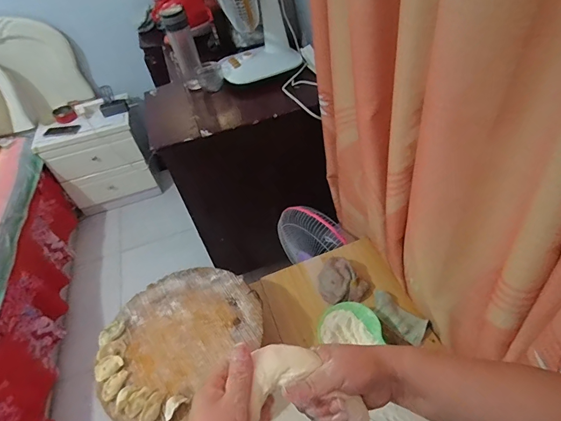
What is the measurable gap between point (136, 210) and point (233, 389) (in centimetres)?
201.4

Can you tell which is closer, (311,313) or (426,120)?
(426,120)

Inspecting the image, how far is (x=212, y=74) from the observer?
1.30 m

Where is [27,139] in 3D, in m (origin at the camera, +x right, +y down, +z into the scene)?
(-1.250, -0.355, 1.913)

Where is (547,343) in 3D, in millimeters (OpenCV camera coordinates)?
(322, 160, 404)

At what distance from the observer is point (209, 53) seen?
5.077 ft

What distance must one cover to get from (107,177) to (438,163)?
1.94 metres

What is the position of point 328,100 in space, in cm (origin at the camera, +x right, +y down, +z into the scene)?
(13.3, -29.7, 95.9)

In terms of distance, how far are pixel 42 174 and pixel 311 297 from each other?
158.6cm

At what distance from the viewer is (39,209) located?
1.76 meters

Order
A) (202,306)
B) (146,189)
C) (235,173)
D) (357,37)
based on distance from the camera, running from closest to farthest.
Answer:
(357,37)
(202,306)
(235,173)
(146,189)

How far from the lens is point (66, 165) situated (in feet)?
6.43

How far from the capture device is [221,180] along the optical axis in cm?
153.5

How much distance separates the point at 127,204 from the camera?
2.19 metres

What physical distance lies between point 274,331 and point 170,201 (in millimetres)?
1428

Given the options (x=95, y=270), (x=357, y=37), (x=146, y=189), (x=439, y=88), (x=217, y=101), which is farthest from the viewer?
(x=146, y=189)

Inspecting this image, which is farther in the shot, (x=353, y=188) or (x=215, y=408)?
(x=353, y=188)

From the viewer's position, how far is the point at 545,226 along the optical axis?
379 millimetres

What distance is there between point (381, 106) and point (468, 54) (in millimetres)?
224

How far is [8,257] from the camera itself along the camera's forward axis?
1437mm

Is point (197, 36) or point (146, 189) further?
point (146, 189)

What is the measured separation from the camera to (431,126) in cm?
52.0

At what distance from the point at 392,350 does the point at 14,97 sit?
87.21 inches
